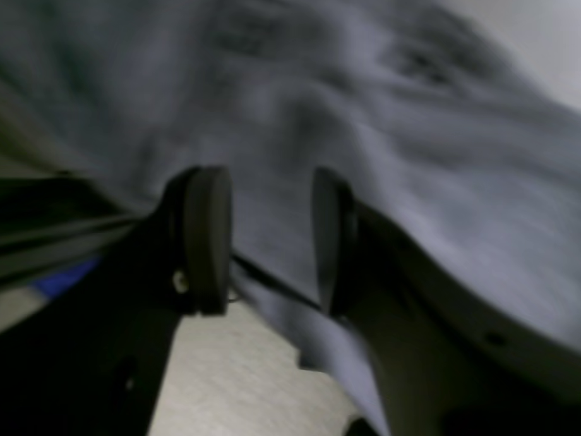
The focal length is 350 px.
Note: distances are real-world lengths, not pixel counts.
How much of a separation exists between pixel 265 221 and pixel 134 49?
0.418 ft

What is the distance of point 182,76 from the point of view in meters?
0.196

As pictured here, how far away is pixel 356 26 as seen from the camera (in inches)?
7.36

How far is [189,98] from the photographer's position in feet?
0.647

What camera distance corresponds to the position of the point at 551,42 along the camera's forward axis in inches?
7.32

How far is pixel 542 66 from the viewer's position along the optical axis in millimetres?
187

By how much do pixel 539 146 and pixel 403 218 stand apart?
0.252ft

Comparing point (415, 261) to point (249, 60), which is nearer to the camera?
point (415, 261)

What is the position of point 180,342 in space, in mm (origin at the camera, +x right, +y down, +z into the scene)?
(-333, 377, 1030)

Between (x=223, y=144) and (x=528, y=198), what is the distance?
0.162m

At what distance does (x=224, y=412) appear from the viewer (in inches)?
41.10

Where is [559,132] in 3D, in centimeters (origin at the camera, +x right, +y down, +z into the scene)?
(13.5, -4.3, 18.0)

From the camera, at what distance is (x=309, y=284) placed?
18.9cm

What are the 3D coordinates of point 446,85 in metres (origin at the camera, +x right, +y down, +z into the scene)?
(0.081, -0.069, 0.185)

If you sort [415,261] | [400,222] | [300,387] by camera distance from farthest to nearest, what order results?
[300,387]
[400,222]
[415,261]

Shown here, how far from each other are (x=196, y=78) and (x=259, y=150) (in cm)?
5.6

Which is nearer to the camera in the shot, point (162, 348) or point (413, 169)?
point (162, 348)

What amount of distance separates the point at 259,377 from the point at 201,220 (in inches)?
41.58

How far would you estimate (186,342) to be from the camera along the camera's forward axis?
1.028m

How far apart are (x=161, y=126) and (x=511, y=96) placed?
0.190m

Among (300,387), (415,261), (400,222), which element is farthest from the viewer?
(300,387)

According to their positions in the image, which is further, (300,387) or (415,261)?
(300,387)

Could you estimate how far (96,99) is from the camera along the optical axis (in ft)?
0.666
